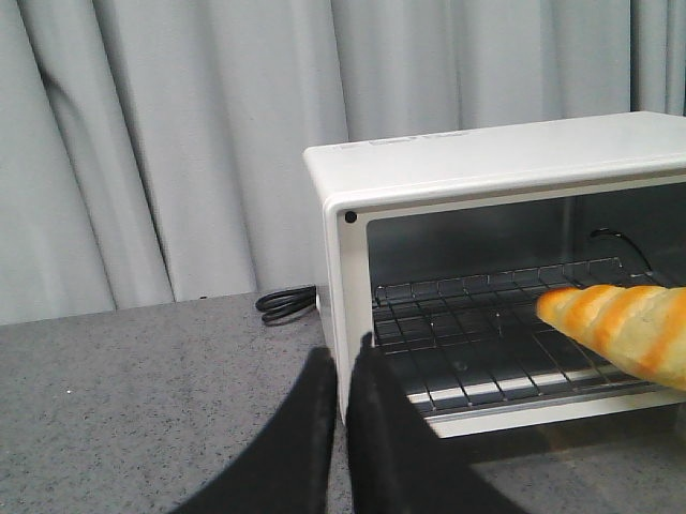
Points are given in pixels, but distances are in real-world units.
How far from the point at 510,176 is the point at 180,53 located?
41.1 cm

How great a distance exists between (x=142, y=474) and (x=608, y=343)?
342 mm

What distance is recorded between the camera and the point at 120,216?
0.63 metres

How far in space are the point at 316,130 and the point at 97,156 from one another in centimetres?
25.3

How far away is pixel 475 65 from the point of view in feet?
2.16

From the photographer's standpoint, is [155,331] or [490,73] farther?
[490,73]

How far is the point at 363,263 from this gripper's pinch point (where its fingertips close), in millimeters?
217

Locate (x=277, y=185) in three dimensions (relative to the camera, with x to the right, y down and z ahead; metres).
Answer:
(-0.085, -0.064, 0.674)

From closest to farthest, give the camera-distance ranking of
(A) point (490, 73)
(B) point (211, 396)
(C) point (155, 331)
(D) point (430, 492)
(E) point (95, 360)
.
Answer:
(D) point (430, 492)
(B) point (211, 396)
(E) point (95, 360)
(C) point (155, 331)
(A) point (490, 73)

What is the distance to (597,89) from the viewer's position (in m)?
0.70

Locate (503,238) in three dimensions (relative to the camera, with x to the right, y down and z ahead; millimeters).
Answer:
(157, 3, 520)

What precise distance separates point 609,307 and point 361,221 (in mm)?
173

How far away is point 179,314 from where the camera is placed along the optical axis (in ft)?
2.11

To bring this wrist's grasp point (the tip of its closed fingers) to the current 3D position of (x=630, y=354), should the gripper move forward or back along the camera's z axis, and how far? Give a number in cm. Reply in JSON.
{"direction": "forward", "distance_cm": 20.9}

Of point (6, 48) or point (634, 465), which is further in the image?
point (6, 48)

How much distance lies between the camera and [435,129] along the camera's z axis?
668 millimetres

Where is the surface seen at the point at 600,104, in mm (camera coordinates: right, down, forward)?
(339, -173, 704)

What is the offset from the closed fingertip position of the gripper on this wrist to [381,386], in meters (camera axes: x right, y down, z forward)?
(0.007, -0.007, -0.023)

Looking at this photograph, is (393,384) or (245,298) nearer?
(393,384)

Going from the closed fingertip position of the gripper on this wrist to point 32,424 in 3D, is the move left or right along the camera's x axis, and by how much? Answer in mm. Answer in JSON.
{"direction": "left", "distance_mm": 271}

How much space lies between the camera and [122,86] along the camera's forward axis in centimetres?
59.7

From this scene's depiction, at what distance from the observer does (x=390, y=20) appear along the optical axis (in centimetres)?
60.2

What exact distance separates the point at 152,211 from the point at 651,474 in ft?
1.83

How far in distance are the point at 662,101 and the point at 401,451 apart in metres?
0.78

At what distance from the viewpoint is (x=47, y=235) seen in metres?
0.63

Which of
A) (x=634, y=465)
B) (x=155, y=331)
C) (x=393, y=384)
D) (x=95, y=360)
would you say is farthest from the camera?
(x=155, y=331)

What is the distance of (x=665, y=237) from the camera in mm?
449
